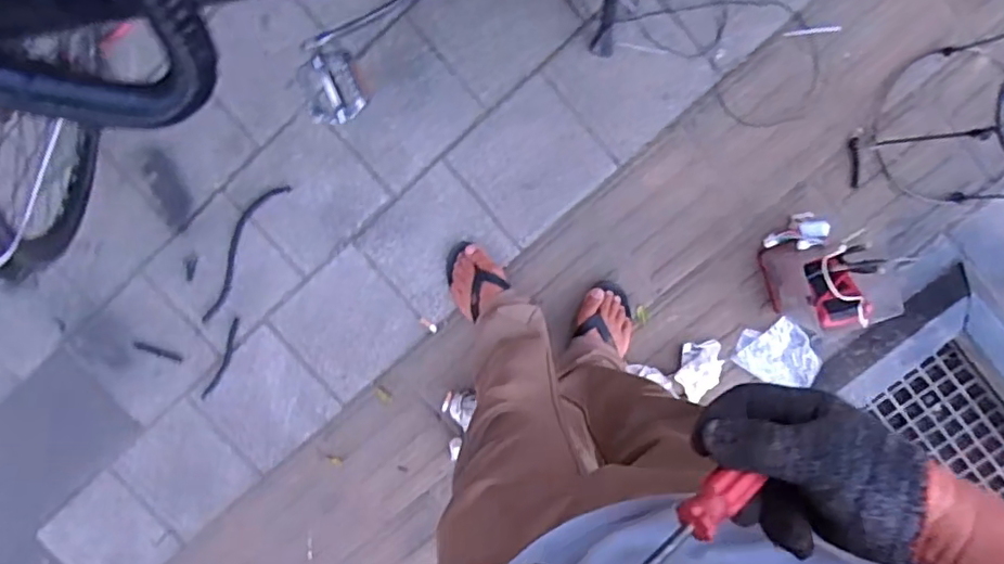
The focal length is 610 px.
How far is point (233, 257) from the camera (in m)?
1.248
